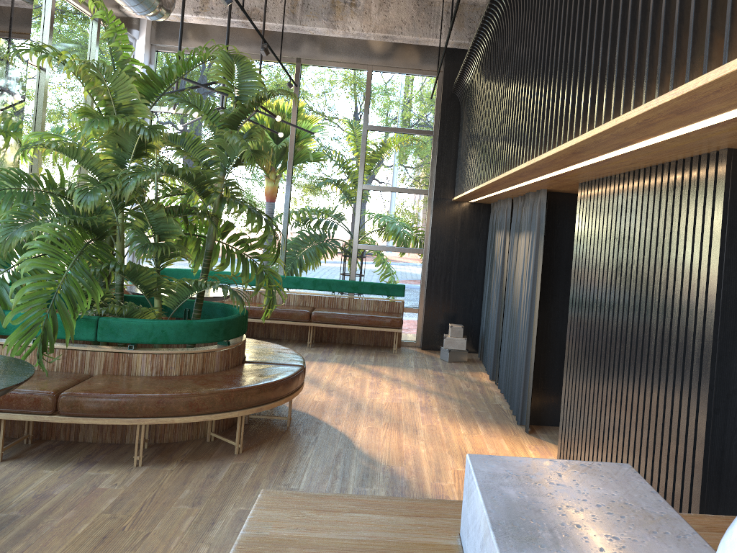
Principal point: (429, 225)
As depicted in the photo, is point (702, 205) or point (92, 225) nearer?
point (702, 205)

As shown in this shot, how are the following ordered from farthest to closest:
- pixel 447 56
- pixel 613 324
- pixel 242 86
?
pixel 447 56 → pixel 242 86 → pixel 613 324

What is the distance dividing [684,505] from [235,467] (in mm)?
2737

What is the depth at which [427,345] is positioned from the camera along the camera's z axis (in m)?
8.57

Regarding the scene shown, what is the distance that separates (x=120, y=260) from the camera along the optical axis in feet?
16.5

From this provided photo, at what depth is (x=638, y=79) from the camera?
84.2 inches

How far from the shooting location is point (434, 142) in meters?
8.76

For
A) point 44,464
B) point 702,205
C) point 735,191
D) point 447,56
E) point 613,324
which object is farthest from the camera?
point 447,56

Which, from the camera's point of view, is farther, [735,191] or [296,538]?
[735,191]

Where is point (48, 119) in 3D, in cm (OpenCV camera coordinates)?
(-392, -109, 657)

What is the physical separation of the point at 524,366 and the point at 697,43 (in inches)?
162

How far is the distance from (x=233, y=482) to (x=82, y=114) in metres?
2.80

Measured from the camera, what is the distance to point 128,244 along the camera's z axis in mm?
4335

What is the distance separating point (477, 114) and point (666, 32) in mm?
4772

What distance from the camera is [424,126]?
28.9 feet

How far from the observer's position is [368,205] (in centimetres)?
876

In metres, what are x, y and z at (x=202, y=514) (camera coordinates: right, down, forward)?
(-1.21, 1.54, 3.42)

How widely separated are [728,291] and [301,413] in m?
3.83

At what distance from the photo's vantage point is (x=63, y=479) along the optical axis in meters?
3.71

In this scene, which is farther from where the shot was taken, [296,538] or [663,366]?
[663,366]

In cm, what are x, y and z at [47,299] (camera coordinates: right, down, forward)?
(-243, 47, 406)

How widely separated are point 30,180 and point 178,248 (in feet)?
4.02

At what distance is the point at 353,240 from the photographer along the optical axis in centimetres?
875
